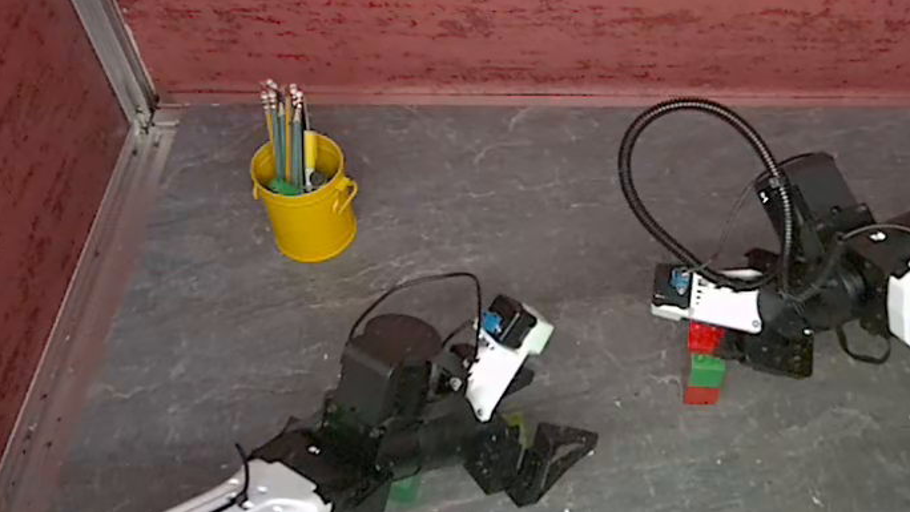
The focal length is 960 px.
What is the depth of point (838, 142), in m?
1.199
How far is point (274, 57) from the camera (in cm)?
121.4
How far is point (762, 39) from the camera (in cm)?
118.0
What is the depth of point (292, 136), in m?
1.004
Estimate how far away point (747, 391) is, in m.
0.980
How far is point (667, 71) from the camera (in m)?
1.225
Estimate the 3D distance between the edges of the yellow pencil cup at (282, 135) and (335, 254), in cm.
14.7
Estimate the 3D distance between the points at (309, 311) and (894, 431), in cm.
62.0
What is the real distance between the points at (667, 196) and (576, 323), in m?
0.213
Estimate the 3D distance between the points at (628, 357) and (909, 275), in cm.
43.8
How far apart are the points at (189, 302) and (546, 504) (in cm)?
44.9
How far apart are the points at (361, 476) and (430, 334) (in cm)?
11.2
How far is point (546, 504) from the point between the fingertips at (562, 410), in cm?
12.2
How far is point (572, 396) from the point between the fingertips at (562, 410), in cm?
13.6
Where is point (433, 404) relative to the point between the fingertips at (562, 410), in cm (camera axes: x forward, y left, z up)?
-9.3, 10.1, 2.5
